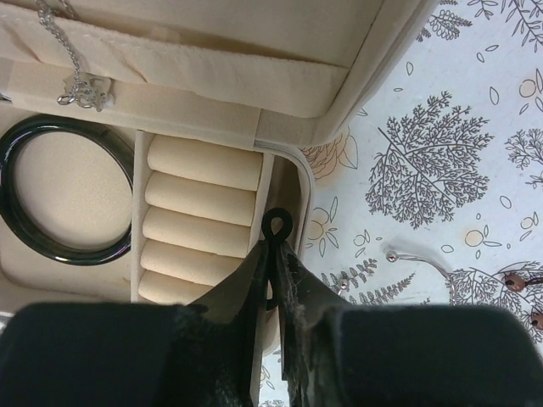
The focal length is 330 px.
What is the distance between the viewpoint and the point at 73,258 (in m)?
0.169

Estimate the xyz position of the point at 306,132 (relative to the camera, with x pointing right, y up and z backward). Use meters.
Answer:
(0.012, 0.028, -0.127)

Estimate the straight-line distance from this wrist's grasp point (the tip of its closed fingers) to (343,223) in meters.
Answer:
0.041

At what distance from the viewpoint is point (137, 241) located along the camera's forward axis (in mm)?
145

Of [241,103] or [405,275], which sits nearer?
[241,103]

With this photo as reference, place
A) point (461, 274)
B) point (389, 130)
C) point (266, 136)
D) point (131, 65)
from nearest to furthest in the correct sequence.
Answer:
1. point (131, 65)
2. point (266, 136)
3. point (389, 130)
4. point (461, 274)

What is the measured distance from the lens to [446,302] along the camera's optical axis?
7.00 inches

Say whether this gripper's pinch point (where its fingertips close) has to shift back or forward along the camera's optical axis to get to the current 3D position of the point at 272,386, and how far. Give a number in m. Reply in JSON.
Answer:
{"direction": "forward", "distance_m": 0.052}

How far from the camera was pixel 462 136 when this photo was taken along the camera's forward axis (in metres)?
0.151

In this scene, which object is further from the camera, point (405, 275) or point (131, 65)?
point (405, 275)

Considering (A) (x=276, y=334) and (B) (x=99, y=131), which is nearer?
(B) (x=99, y=131)

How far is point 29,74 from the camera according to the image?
126 mm

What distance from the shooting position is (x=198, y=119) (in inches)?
5.05

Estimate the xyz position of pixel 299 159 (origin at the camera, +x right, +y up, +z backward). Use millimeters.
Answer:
(10, 19, -131)

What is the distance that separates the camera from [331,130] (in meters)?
0.119

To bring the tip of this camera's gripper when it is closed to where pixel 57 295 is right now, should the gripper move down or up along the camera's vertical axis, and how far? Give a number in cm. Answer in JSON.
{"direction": "down", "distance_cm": 2.9}

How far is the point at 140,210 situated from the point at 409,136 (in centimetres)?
12.5

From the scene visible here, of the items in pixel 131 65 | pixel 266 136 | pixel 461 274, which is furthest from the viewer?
pixel 461 274

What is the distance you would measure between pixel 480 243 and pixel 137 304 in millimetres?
178

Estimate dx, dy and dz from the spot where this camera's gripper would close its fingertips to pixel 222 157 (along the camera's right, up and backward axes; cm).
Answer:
(-2.1, 3.9, 1.3)

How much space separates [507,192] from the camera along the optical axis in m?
0.158

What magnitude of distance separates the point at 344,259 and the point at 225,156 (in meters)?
0.083

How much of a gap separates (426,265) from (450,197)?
1.47 inches

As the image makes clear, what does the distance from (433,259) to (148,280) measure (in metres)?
0.142

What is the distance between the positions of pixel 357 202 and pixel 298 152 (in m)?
0.049

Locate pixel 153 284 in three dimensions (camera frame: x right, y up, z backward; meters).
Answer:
(-0.056, -0.036, -0.153)

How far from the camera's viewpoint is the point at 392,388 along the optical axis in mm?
29
